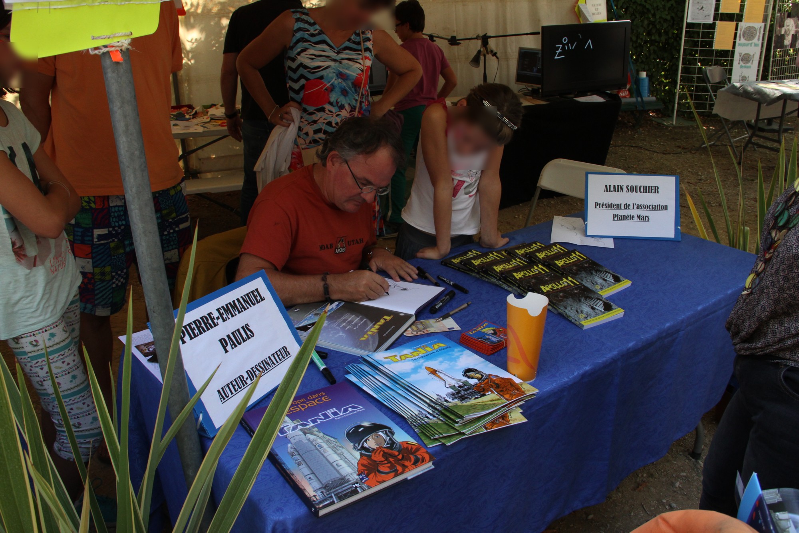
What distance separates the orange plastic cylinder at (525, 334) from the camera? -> 63.4 in
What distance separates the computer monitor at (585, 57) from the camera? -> 191.3 in
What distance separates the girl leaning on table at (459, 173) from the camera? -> 94.7 in
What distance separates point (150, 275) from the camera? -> 50.0 in
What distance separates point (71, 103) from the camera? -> 79.6 in
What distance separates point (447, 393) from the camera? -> 62.0 in
